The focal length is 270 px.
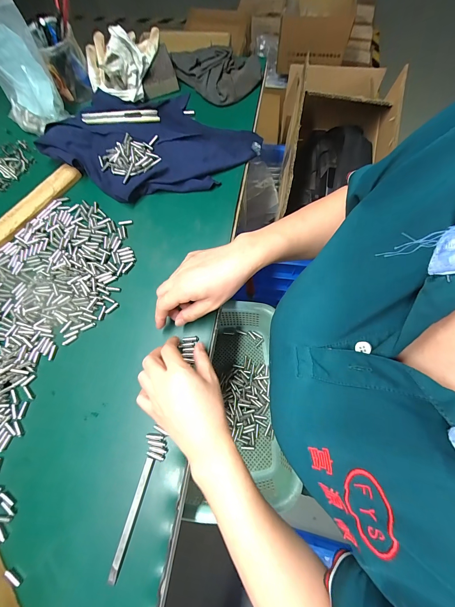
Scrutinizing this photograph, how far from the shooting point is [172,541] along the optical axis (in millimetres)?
293

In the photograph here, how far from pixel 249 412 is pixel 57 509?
0.28 m

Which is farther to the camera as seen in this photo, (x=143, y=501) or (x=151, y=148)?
(x=151, y=148)

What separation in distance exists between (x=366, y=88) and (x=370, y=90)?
0.083 ft

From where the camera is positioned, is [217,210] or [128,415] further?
[217,210]

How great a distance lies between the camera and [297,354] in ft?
0.76

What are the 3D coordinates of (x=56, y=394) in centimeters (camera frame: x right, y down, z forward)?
(-22.7, 12.0, 35.3)

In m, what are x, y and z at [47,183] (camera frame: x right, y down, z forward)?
(-0.297, -0.198, 0.441)

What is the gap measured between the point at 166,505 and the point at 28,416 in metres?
0.21

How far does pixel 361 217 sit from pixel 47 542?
1.571ft

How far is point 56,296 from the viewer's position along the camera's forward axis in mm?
385

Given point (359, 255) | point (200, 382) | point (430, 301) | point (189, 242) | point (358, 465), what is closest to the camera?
point (430, 301)

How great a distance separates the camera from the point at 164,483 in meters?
0.30

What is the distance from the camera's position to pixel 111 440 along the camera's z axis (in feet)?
1.09

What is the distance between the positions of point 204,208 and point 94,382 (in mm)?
300

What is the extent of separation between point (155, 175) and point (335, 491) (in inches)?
17.94

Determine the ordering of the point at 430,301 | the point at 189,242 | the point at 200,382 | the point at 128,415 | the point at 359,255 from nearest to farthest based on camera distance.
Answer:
the point at 430,301 → the point at 359,255 → the point at 200,382 → the point at 128,415 → the point at 189,242

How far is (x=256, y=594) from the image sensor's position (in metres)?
0.23

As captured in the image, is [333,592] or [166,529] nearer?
[333,592]

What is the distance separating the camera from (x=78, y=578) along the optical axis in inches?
11.49

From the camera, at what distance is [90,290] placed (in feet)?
1.27

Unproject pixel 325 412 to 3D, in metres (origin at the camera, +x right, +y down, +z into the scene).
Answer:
(0.073, 0.082, 0.200)

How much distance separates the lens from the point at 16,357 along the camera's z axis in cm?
36.2
